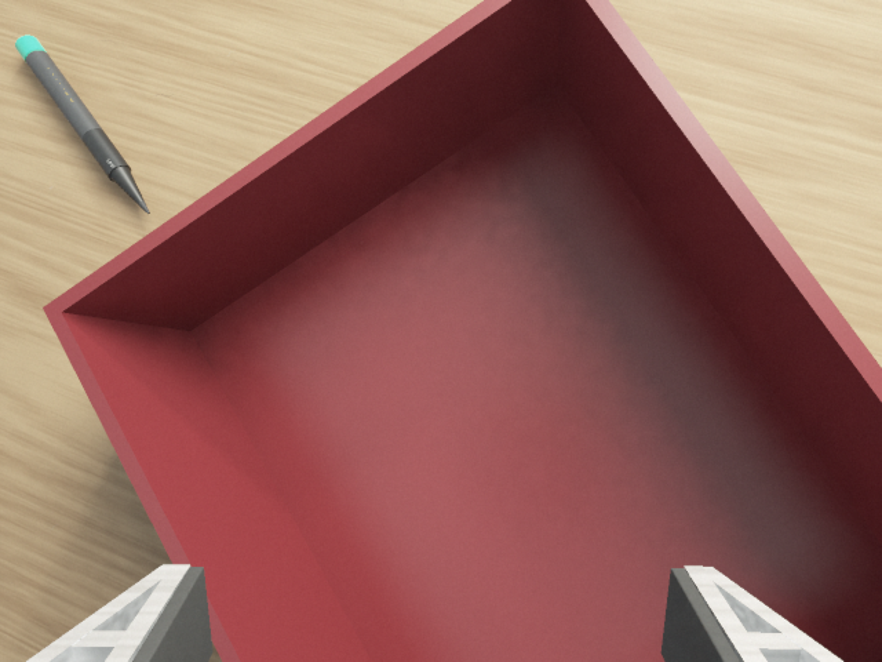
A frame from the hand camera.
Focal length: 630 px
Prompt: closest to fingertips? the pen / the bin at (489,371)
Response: bin

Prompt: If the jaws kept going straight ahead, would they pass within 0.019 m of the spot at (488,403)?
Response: no

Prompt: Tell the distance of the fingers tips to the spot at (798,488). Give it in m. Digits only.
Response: 0.200

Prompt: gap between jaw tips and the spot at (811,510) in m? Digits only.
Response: 0.203

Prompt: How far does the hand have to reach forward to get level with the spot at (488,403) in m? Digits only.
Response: 0.164

